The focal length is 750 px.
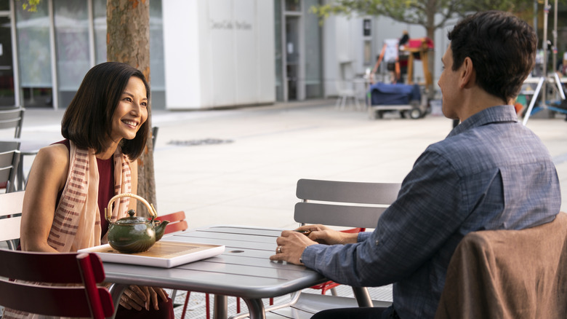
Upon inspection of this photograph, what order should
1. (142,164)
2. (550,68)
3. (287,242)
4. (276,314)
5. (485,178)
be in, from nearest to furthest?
(485,178) → (287,242) → (276,314) → (142,164) → (550,68)

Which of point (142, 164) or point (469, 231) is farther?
point (142, 164)

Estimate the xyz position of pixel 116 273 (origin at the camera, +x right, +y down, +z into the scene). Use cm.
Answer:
(-53, 36, 237)

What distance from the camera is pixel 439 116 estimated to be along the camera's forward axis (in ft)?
67.6

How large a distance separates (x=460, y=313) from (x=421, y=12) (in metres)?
22.4

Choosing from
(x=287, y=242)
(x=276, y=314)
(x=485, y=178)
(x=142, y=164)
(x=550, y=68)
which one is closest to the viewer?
(x=485, y=178)

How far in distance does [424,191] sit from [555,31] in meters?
16.4

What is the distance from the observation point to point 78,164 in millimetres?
2969

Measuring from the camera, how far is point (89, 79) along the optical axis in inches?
119

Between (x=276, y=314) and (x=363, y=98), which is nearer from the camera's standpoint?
(x=276, y=314)

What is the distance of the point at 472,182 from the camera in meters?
2.04

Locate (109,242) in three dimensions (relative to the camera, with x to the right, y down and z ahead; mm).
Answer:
(-595, 285, 2562)

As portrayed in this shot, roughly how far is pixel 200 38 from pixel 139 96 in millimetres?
19004

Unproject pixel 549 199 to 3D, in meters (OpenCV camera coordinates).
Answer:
(0.77, 0.12, 2.18)

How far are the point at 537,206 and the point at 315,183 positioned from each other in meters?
1.69

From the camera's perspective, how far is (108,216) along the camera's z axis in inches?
108

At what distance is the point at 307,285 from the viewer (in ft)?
7.51

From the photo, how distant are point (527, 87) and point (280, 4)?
11194 millimetres

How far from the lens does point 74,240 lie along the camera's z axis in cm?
296

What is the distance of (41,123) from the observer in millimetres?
19062

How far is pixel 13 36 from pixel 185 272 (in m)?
24.2

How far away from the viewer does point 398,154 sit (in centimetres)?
1164
